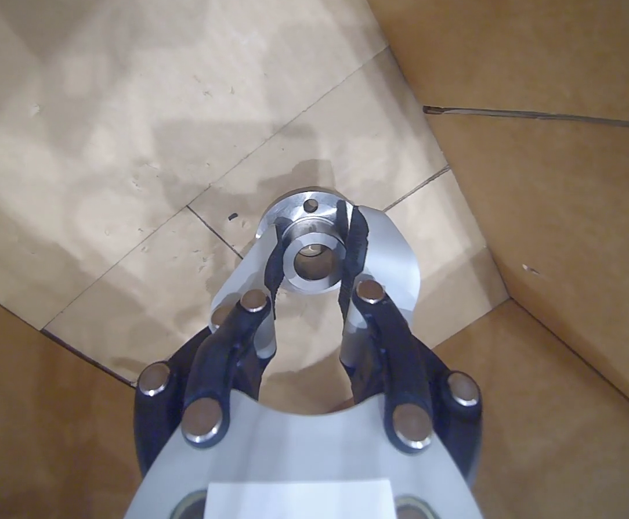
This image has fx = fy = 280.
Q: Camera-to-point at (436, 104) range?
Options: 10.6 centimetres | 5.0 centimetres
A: 10.6 centimetres
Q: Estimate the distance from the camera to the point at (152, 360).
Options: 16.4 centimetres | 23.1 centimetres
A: 16.4 centimetres
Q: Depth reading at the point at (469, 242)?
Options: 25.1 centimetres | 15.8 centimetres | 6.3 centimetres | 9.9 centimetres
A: 15.8 centimetres
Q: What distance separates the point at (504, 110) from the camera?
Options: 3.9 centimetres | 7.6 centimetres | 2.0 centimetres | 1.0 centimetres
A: 7.6 centimetres
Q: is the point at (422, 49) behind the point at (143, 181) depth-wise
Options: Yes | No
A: No
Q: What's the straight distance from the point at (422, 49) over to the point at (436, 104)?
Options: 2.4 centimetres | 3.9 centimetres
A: 2.4 centimetres
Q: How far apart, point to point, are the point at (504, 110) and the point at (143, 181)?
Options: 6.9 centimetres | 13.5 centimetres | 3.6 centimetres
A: 13.5 centimetres
